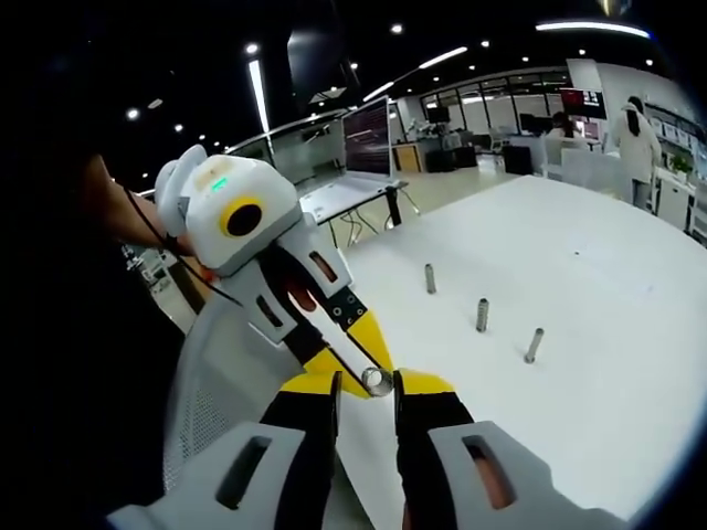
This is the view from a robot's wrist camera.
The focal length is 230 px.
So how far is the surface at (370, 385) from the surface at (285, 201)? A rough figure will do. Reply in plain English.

Best guess: 0.13 m.

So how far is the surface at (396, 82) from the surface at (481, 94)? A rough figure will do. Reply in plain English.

Best guess: 2.20 m.

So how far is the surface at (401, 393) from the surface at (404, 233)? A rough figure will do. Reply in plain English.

Best guess: 0.61 m.

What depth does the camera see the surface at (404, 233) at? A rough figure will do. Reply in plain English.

About 0.66 m from the camera.

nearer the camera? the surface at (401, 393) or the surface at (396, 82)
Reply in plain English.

Closer: the surface at (401, 393)

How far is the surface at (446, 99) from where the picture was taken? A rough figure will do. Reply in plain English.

I'd estimate 4.42 m.

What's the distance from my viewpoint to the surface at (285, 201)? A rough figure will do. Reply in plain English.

Looks like 0.13 m.

